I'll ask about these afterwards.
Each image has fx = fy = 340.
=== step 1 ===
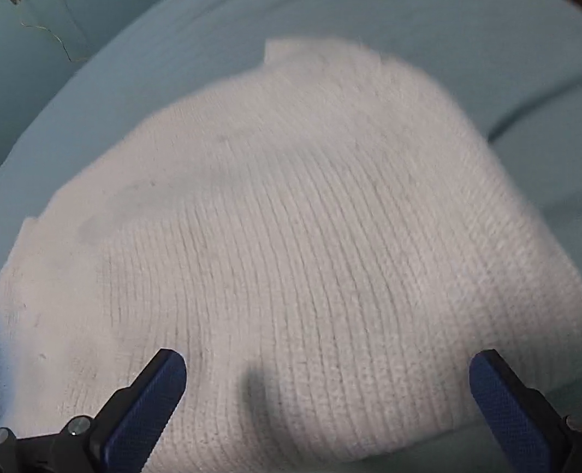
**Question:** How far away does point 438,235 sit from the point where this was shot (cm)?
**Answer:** about 14.6 cm

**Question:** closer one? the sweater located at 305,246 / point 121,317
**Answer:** the sweater located at 305,246

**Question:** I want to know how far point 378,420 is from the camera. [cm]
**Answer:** about 11.9 cm

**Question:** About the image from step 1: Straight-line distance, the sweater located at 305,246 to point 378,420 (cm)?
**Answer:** about 8.9 cm

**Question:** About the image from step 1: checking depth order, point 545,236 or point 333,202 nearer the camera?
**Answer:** point 545,236

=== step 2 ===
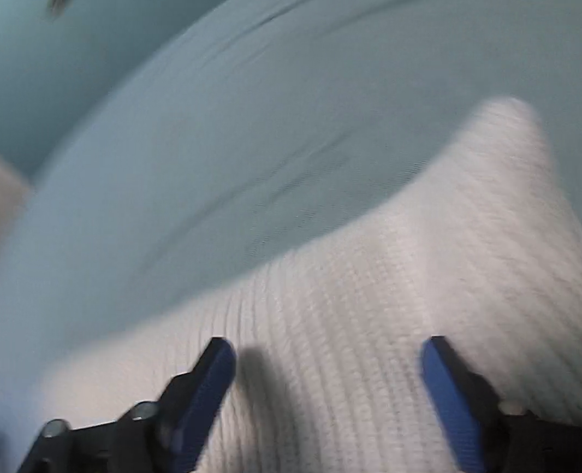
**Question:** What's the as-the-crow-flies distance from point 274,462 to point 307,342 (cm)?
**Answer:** about 5.3 cm

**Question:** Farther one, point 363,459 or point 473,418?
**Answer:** point 363,459

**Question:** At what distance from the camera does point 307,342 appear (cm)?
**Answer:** about 13.7 cm

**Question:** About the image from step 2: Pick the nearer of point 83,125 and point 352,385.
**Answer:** point 352,385

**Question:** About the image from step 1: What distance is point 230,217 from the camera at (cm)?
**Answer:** about 19.6 cm

